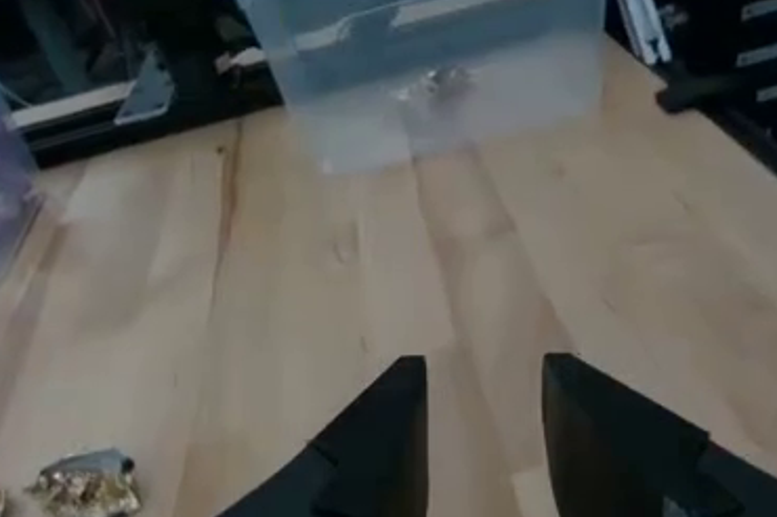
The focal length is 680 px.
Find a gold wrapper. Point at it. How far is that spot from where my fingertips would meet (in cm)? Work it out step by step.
Where the fingertips would meet: at (477, 387), depth ≈ 11.0 cm
Gold wrapper: at (85, 490), depth ≈ 29.1 cm
Ahead = object depth - fingertip depth = 29.1 - 11.0 = 18.1 cm
Right of the fingertips ≈ -15.2 cm
Down from the fingertips ≈ 7.7 cm
Straight-line distance = √(ahead² + right² + down²) = √(18.1² + (-15.2)² + 7.7²) = 24.9 cm
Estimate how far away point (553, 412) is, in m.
0.097
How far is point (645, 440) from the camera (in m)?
0.074
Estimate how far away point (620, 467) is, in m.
0.073
